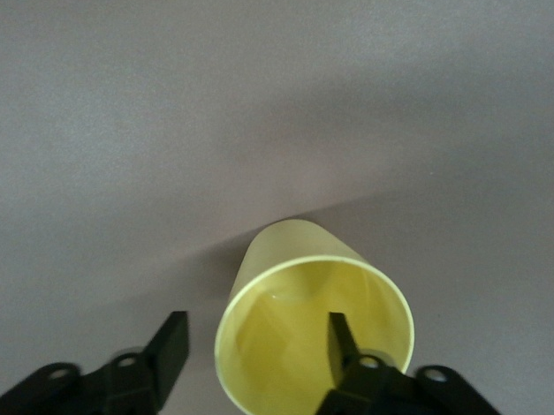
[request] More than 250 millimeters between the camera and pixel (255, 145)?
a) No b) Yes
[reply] a
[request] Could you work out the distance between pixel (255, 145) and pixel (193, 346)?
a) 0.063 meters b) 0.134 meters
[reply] b
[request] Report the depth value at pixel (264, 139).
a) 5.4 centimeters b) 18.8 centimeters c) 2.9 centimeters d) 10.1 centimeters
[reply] b
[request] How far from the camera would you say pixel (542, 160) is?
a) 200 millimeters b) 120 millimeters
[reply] a
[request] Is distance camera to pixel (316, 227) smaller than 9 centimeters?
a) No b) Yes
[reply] a
